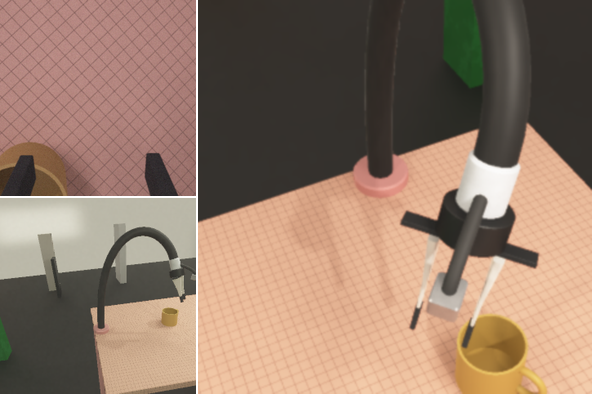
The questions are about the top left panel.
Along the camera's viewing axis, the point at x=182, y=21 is 0.30 m out.
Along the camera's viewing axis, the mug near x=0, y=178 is 0.26 m out.
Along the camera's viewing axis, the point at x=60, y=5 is 0.27 m out.
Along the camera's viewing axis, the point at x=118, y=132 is 0.29 m out.
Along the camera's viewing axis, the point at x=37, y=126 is 0.27 m out.
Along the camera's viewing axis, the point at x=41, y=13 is 0.27 m out.
